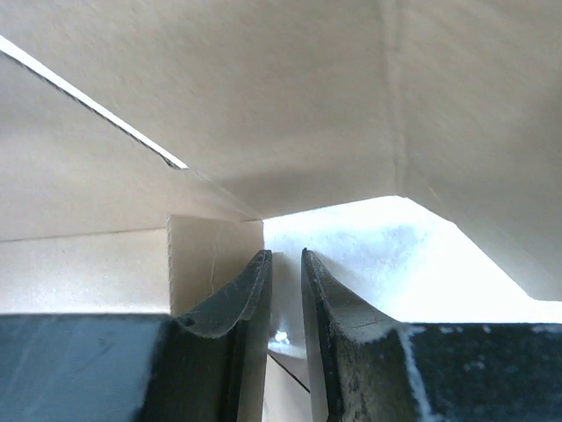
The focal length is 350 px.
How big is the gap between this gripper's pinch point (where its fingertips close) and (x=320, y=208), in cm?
2.8

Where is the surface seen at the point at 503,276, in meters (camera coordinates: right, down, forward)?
(0.085, 0.024, 0.135)

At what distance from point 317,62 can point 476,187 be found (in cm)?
7.6

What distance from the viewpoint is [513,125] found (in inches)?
3.48

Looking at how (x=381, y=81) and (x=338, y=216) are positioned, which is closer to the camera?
(x=381, y=81)

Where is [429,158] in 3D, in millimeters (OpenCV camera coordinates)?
(47, -19, 113)

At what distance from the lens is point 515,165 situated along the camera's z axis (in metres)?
0.10

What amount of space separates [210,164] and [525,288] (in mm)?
131

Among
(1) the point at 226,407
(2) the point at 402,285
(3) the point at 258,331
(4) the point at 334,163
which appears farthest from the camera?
(2) the point at 402,285

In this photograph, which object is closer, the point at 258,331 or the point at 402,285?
the point at 258,331

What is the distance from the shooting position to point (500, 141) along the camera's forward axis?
95 mm

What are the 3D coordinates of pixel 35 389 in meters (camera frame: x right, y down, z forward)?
(-0.022, 0.015, 0.030)

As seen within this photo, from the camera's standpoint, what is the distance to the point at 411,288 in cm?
14.4

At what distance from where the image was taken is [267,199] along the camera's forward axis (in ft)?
0.48

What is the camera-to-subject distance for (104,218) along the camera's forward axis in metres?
0.17

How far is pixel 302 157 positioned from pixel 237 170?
24mm

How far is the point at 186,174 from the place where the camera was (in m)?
0.12

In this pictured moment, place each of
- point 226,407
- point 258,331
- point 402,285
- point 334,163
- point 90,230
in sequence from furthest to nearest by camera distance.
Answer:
point 90,230 → point 402,285 → point 334,163 → point 258,331 → point 226,407

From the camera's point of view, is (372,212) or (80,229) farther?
(80,229)

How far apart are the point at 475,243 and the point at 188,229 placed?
4.43 inches

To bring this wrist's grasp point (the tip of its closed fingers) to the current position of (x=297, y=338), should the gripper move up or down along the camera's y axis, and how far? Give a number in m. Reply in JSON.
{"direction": "down", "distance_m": 0.037}

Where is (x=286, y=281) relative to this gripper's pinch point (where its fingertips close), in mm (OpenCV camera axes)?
(1, 12, 11)

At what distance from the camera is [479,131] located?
0.308ft

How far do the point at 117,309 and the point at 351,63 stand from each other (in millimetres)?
174

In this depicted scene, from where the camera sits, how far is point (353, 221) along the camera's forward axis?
0.498 ft

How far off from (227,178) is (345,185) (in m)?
0.04

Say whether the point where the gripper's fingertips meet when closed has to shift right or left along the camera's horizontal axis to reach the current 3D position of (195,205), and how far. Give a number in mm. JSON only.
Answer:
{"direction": "left", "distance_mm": 39}
